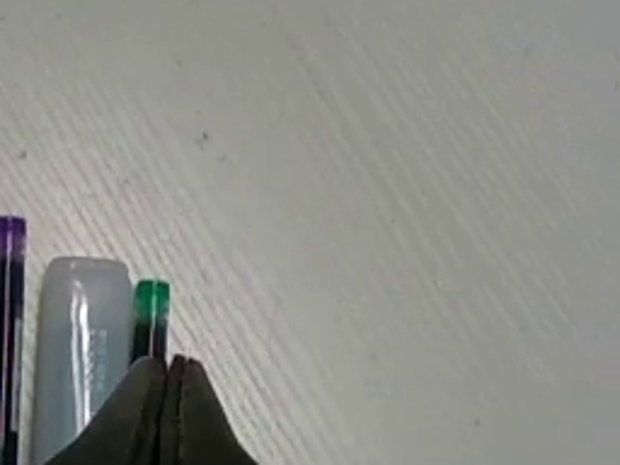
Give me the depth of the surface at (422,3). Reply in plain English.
The range from the camera to the surface at (422,3) is 32.0 centimetres.
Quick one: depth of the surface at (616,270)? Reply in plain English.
Relative to the camera, the surface at (616,270) sits at a depth of 31.6 centimetres.
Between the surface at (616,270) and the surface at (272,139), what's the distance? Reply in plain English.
The vector from the surface at (616,270) to the surface at (272,139) has a length of 11.9 centimetres.
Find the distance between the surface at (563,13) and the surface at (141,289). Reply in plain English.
The surface at (141,289) lies at a distance from the surface at (563,13) of about 17.7 centimetres.
